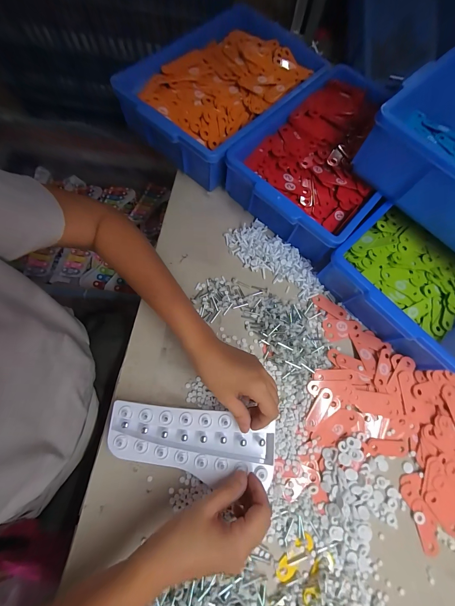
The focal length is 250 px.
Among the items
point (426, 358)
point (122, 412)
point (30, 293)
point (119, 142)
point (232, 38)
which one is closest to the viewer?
point (30, 293)

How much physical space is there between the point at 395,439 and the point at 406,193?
37.8cm

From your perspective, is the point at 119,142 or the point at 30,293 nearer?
the point at 30,293

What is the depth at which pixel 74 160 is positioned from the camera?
3.056 feet

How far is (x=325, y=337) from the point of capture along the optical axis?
1.408 feet

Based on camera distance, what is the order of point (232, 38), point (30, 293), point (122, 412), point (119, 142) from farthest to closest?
point (119, 142), point (232, 38), point (122, 412), point (30, 293)

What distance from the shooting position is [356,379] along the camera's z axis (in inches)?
15.52

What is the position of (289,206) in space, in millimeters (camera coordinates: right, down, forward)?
(99, -155, 391)

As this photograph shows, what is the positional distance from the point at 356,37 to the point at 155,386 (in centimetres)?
91.2

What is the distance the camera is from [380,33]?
0.591 meters

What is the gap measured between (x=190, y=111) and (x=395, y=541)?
0.776 m

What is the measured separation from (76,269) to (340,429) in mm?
918

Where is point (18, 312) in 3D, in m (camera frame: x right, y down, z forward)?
(-0.236, 0.011, 0.277)

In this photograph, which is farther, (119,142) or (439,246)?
(119,142)

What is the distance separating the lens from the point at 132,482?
347 mm

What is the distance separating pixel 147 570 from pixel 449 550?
0.429 meters

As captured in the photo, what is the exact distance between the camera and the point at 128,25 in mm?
676

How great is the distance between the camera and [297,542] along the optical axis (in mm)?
340

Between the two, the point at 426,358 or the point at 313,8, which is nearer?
the point at 426,358

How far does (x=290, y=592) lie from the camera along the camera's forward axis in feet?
1.062

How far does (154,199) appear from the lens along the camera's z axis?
100.2cm

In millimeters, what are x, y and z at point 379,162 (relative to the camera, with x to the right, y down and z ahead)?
(227, -210, 368)

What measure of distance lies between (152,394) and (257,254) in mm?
297
